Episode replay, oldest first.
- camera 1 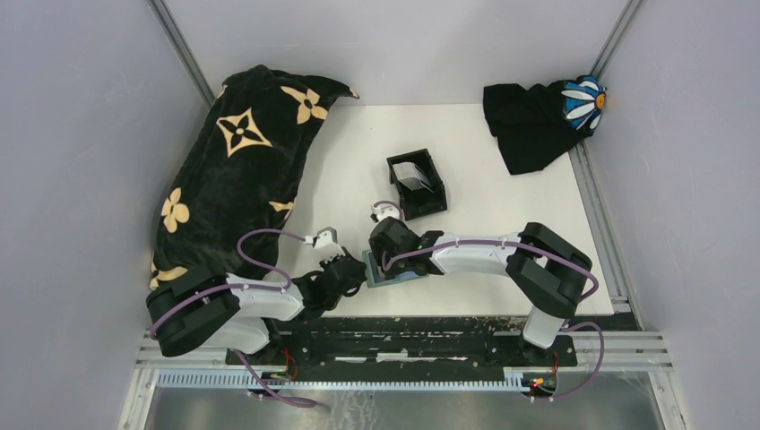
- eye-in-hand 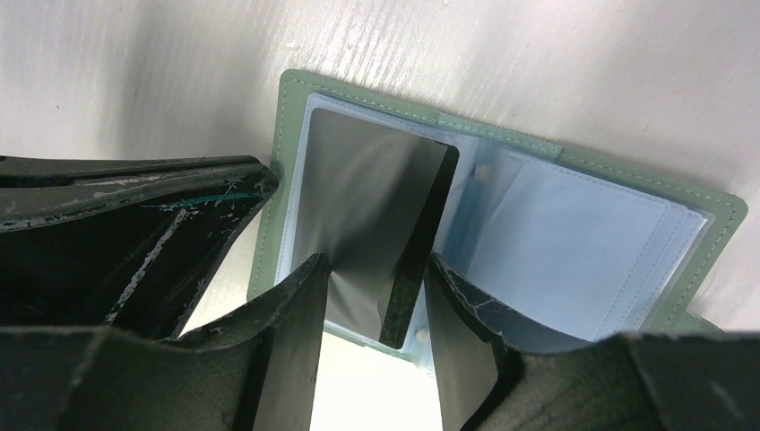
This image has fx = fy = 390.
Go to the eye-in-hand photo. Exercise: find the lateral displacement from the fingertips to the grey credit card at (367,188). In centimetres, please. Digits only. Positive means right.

-0.2

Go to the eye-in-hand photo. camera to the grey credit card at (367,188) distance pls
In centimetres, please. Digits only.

14.6

